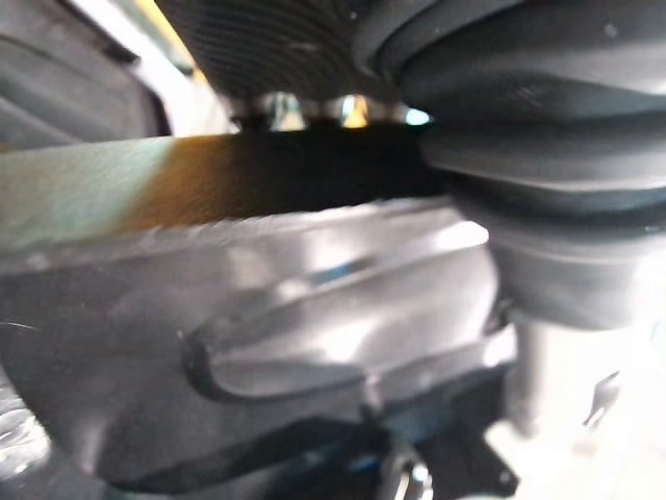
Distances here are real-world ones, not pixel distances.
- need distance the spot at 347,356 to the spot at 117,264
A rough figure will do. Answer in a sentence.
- The 3D distance between the spot at 347,356 and the spot at 117,264 comes to 7 cm.
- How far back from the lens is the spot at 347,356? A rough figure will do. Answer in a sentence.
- Along the camera's viewing axis, the spot at 347,356 is 11 cm out.
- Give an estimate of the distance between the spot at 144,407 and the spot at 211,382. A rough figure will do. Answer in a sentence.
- A straight line from the spot at 144,407 to the spot at 211,382 would be 2 cm long.
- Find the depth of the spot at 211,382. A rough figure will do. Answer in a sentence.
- Measured from the camera, the spot at 211,382 is 10 cm away.
